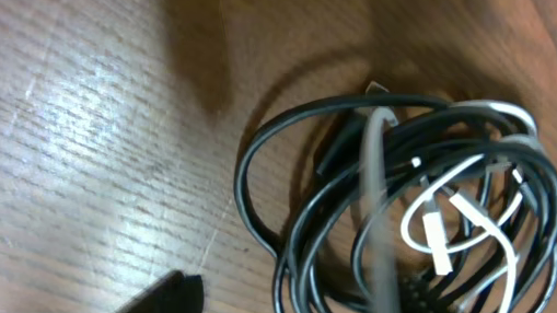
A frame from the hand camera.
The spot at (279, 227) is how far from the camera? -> around 15.3 cm
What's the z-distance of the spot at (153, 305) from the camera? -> around 7.2 cm
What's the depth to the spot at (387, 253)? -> around 17.1 cm
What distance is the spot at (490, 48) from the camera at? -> around 13.6 cm
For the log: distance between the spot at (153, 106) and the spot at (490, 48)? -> around 12.8 cm
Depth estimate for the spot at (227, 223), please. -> around 14.6 cm
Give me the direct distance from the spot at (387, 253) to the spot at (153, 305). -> around 12.8 cm
